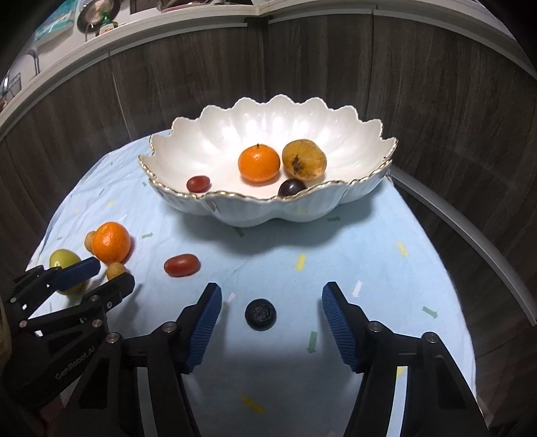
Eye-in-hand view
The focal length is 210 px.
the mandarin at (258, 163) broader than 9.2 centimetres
nope
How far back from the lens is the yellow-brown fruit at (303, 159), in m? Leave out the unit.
0.197
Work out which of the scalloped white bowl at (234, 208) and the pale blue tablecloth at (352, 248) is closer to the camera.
scalloped white bowl
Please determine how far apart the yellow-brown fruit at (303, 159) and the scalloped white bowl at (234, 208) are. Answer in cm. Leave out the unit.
10.6
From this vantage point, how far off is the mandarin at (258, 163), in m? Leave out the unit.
0.206
